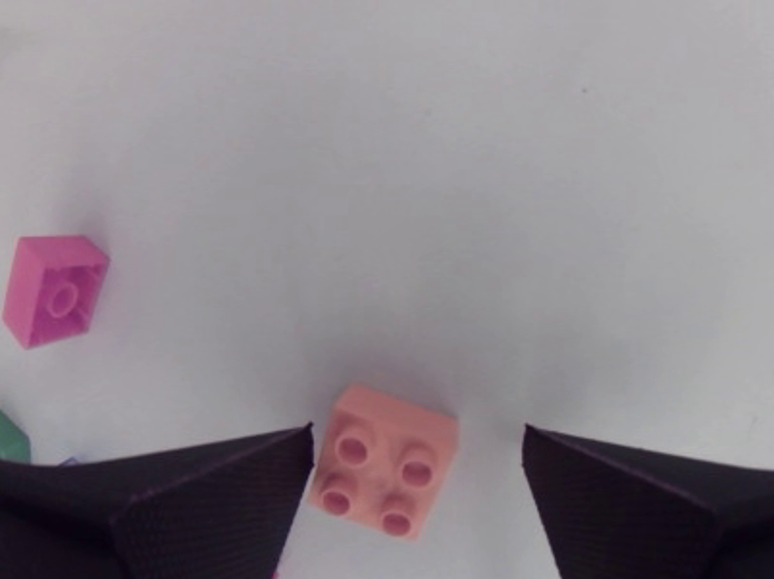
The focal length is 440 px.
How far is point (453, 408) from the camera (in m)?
0.12
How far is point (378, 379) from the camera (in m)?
0.12
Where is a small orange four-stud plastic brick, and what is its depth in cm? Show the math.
Location: (386, 458)
Edge pixels: (323, 441), (441, 482)
Apparent span = √((441 - 323)² + (482 - 441)²) = 125 px
Physical span ≈ 3.0 cm
Depth = focal length · physical span / apparent span = 440 · 3.0 / 125 = 10.6 cm
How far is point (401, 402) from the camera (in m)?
0.12
